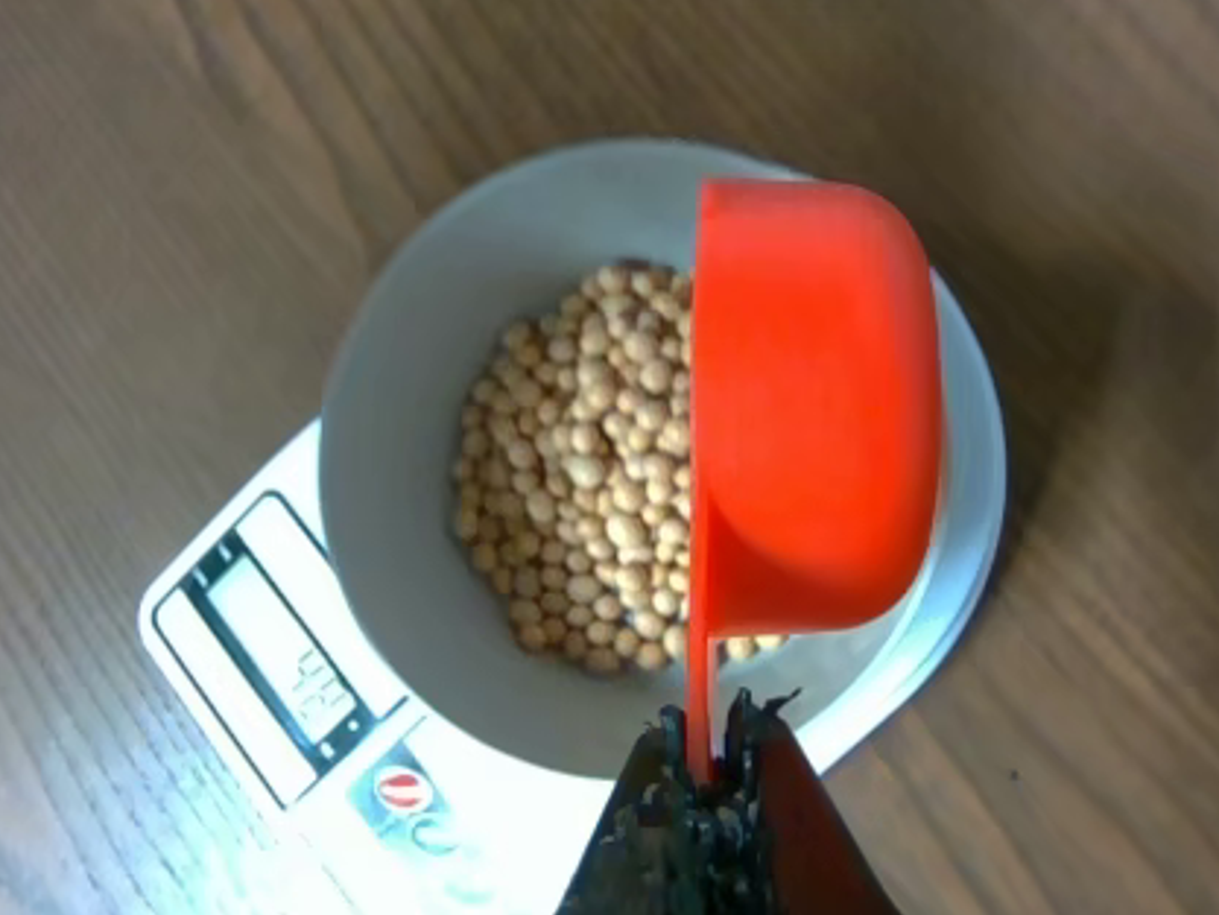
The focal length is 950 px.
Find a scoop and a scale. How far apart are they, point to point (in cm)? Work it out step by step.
Scoop: at (817, 387), depth ≈ 10.6 cm
Scale: at (366, 776), depth ≈ 24.2 cm
Gap across the image ≈ 13.1 cm
Depth gap = 24.2 - 10.6 = 13.6 cm
Total distance = √(gap across the image² + depth gap²) = √(13.1² + 13.6²) = 18.9 cm
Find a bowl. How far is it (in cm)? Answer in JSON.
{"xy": [589, 206], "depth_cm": 19.3}
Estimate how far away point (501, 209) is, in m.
0.188
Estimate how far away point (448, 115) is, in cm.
27.7
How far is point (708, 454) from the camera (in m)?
0.104
